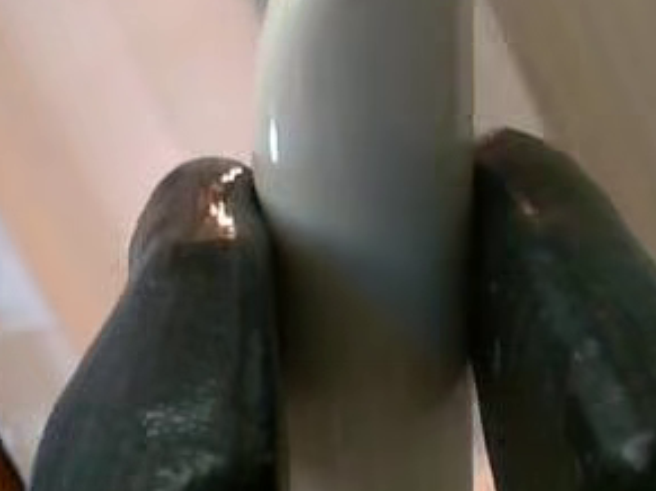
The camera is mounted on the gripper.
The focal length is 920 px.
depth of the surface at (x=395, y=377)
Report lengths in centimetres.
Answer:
8.7
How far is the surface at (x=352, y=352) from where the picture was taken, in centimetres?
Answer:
8.5
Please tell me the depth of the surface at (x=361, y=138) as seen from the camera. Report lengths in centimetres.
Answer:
7.6
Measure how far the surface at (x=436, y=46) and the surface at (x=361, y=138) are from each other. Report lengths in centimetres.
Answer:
1.0
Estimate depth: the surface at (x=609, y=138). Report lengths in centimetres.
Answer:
80.5
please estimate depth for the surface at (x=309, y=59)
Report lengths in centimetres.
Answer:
7.4
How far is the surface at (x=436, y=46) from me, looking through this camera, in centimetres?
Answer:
7.4
